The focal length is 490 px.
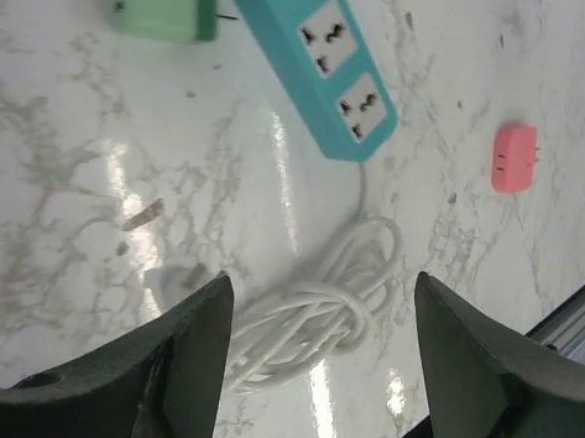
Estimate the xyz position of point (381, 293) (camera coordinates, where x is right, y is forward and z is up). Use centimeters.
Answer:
(7.5, 40.1, -6.3)

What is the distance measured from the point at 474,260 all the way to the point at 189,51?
1.144 feet

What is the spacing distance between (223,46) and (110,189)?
10.1 cm

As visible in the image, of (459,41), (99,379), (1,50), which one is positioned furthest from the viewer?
(459,41)

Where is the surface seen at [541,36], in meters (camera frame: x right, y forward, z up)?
(0.251, 0.471, 0.184)

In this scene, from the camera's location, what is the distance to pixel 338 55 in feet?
0.946

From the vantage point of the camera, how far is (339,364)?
39.4 cm

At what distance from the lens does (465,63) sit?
0.409 meters

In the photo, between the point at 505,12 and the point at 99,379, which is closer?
the point at 99,379

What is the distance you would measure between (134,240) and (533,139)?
398mm

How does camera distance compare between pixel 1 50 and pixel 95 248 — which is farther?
pixel 95 248

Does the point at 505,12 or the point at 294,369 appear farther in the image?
the point at 505,12

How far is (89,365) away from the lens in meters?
0.083

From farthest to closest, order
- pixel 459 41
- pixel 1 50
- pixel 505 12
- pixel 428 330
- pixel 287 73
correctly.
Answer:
pixel 505 12, pixel 459 41, pixel 287 73, pixel 1 50, pixel 428 330

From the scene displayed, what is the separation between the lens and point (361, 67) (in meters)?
0.301

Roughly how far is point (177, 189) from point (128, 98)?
0.056 metres

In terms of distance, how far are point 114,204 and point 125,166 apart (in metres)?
0.021

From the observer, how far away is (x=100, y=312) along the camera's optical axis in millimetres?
269

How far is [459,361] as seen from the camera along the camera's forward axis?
0.096 metres

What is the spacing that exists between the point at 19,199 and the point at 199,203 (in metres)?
0.092

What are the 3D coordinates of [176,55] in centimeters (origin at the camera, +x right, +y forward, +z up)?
(-6.2, 26.4, 8.7)

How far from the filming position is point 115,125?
25.3cm

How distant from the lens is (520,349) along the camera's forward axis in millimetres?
85
